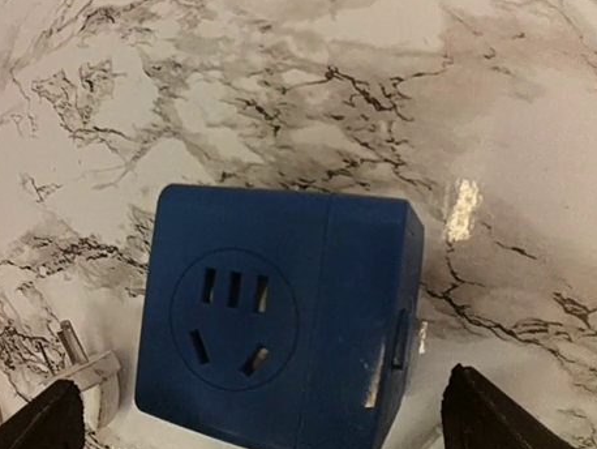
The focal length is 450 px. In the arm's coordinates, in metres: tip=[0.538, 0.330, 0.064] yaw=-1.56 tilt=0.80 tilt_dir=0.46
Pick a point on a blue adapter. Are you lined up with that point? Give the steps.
Blue adapter: at (282, 300)
Where the gripper would land if lowered straight down: (260, 407)
Gap right in the picture ≈ 0.009 m
Gap up in the picture ≈ 0.025 m
Picture right, in the arm's axes = (cos(yaw), sin(yaw)) = (cos(-1.56), sin(-1.56)) = (0.011, -1.000)
Picture up, in the arm's axes = (-sin(yaw), cos(yaw)) = (1.000, 0.011)
Move = gap right × picture right + gap up × picture up = 0.009 × (0.011, -1.000) + 0.025 × (1.000, 0.011) = (0.025, -0.009) m
Target = tip + move = (0.538, 0.330) + (0.025, -0.009) = (0.563, 0.321) m
Distance to move = √(0.025² + (-0.009)²) = 0.027 m
Lined up (within 0.02 m)? 0.027 ≥ 0.02, so no
